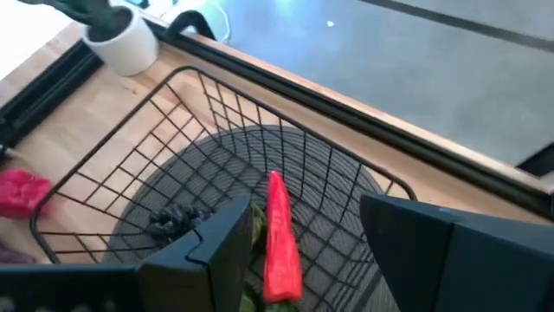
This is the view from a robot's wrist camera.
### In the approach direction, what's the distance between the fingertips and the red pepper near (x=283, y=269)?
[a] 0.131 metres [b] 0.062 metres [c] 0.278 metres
a

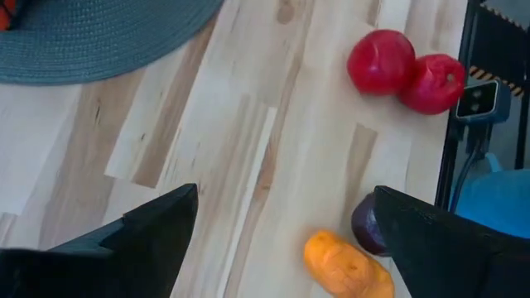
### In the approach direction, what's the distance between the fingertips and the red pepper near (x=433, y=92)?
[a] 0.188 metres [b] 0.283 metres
a

